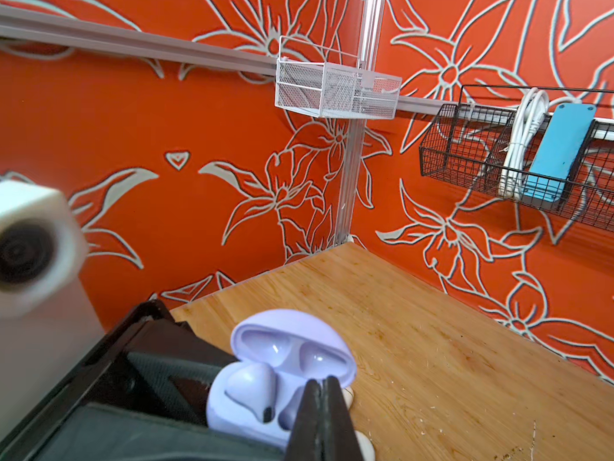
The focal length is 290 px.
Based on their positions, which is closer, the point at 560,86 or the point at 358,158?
the point at 560,86

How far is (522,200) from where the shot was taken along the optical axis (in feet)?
1.458

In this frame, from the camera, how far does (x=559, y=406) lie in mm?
447

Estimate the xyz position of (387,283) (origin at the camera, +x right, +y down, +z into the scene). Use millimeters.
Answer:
(201, 122, 715)

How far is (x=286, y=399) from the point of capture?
0.336ft

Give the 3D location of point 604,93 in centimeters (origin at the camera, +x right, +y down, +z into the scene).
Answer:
(48.4, -20.8, 44.6)

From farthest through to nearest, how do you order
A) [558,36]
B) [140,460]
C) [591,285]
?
[591,285]
[558,36]
[140,460]

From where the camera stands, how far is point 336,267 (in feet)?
2.498

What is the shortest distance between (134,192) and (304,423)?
54.5 cm

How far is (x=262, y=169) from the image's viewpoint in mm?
677

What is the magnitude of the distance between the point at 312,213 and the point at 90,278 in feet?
1.694

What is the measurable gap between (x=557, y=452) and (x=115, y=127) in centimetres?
77.8

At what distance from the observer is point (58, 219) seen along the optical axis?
101 millimetres

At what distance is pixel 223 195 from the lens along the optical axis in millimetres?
633

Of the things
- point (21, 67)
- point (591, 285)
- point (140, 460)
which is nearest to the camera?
point (140, 460)

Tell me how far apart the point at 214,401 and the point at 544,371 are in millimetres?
642

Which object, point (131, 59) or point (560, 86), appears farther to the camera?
point (560, 86)

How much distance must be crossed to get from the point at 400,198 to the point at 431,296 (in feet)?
0.819

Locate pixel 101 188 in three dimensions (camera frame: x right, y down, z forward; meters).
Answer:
(-0.329, -0.063, 0.485)

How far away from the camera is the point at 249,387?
98 millimetres

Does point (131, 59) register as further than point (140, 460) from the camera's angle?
Yes

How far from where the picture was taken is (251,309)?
59.4 centimetres

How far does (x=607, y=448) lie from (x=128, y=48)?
86.4cm
